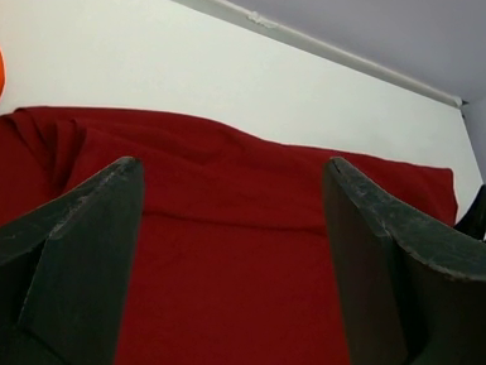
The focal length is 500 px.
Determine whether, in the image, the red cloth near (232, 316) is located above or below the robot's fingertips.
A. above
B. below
B. below
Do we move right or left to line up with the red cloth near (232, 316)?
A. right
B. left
B. left
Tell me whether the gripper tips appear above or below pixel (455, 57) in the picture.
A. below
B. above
A. below
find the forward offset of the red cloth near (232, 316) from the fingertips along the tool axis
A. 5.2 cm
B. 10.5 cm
A. 5.2 cm
